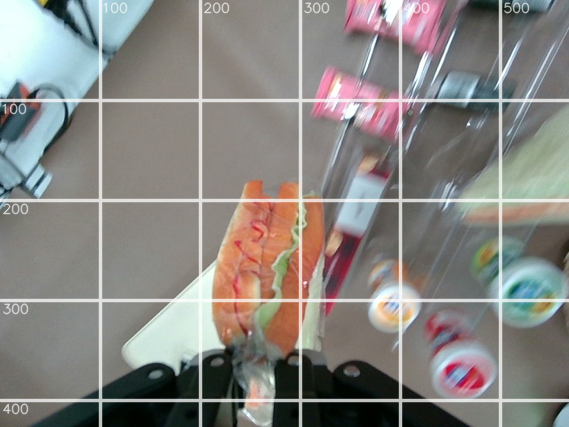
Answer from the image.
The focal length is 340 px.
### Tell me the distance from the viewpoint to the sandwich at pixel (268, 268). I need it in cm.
Around 14.3 centimeters.

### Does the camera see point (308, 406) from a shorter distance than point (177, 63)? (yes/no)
Yes.

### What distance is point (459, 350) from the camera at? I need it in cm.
Around 35.6 centimeters.

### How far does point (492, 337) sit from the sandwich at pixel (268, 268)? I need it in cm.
Around 59.0 centimeters.

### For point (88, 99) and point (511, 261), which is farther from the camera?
Point (88, 99).

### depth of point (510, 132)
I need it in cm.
Around 47.6 centimeters.

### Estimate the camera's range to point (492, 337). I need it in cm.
Around 57.6 centimeters.

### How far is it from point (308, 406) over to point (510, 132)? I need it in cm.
Around 52.6 centimeters.

